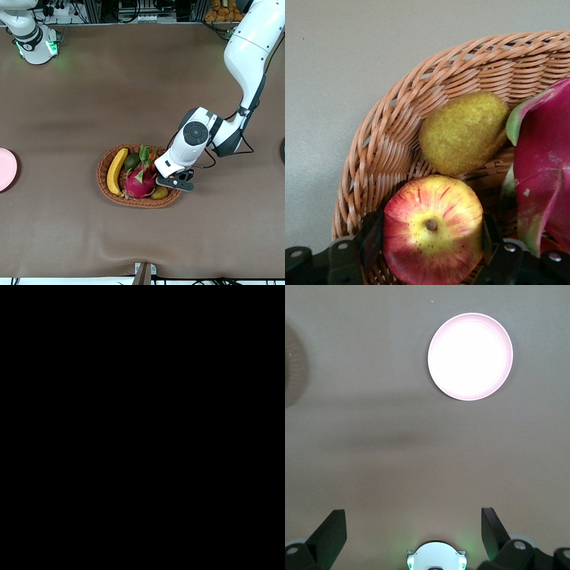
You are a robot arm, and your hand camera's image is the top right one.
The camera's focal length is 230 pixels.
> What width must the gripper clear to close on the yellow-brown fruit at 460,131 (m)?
Somewhere near 0.065 meters.
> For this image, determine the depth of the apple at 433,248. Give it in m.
Depth: 0.134 meters.
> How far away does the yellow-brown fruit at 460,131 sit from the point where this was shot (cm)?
Maybe 14.5 centimeters.
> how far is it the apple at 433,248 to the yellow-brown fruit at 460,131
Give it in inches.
Around 2.8 inches, point to point.
